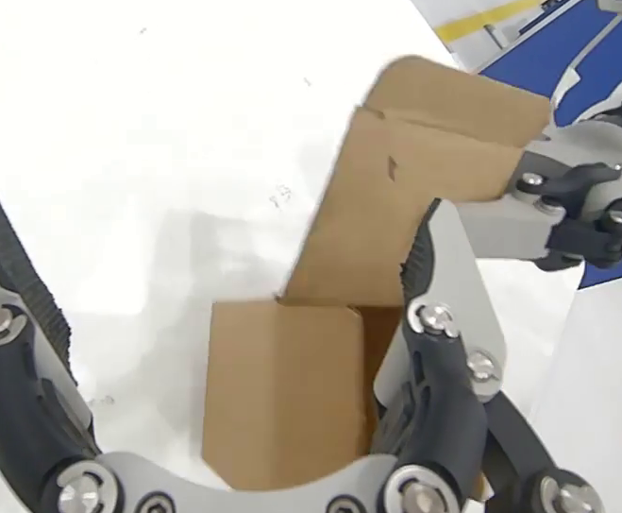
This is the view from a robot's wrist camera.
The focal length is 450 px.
(1) Order the spot at (494,1) and the spot at (185,331) by distance to the camera: which is closest?
Solution: spot at (185,331)
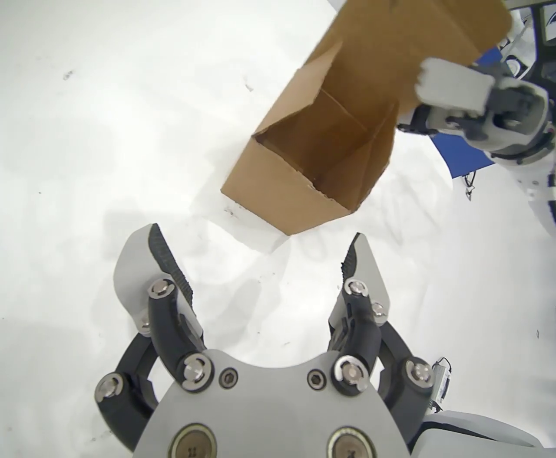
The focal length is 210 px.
(2) Order the carton seen at (330,143) and the spot at (64,375) by distance to the camera: which is closest?
Solution: spot at (64,375)
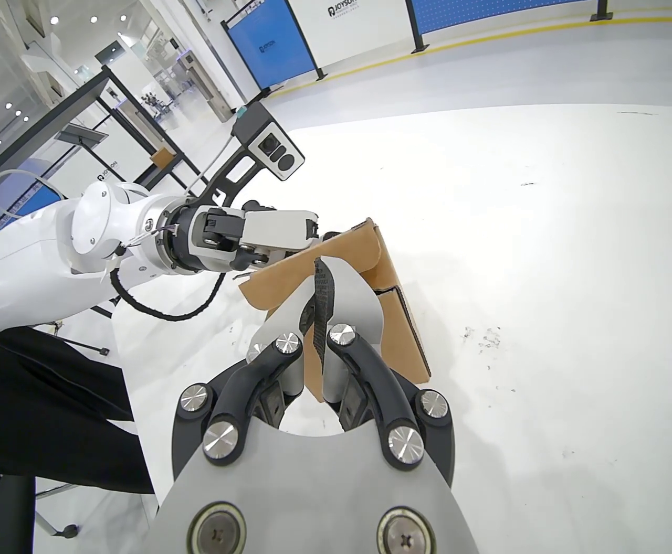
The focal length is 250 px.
(3) Order the spot at (307,68) and the bench seen at (525,236) by distance to the camera: which is closest?
Solution: bench seen at (525,236)
